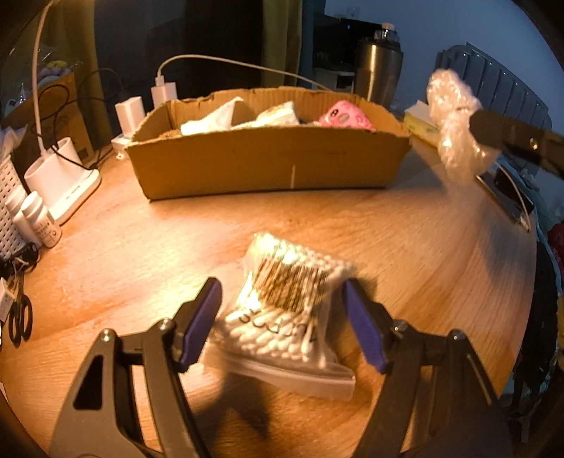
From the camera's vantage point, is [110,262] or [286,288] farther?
[110,262]

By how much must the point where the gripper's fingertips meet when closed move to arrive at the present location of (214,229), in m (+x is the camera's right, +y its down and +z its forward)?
(-0.053, -0.033, 0.039)

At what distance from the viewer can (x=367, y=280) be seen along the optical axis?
0.471 ft

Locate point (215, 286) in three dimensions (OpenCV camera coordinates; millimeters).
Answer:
(-33, 30, 104)

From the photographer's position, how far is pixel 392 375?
49 millimetres

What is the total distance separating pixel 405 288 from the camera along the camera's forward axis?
13.8cm

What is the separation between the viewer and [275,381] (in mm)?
88

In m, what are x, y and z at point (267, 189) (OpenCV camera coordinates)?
(-0.012, -0.036, 0.203)

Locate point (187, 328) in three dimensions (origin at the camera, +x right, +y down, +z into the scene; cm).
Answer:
(-3.5, 3.9, 7.1)

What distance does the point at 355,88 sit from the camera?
0.324 meters

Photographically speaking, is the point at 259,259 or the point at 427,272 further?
the point at 427,272

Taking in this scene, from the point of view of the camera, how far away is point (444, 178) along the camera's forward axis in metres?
0.241

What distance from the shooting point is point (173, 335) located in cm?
6.9

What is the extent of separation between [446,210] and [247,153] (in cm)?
22.5

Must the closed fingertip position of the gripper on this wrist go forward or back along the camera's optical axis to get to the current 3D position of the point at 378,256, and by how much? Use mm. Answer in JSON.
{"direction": "forward", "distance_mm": 27}

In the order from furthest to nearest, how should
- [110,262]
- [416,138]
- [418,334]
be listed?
[416,138]
[110,262]
[418,334]

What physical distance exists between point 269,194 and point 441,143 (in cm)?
15.0

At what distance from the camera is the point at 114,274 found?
134 mm

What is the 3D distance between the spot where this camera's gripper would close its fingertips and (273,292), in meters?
0.025

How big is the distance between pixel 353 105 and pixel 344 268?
8.63 inches

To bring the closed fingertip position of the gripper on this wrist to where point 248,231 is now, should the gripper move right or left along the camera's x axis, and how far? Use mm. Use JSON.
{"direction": "left", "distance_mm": 25}

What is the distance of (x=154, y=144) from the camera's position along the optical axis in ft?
0.441

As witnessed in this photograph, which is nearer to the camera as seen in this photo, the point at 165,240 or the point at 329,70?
the point at 165,240

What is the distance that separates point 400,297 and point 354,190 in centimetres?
11.6

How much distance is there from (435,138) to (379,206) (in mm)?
252

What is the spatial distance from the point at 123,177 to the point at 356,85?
0.407 meters

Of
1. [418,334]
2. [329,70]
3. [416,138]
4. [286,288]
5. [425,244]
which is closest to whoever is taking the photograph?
[418,334]
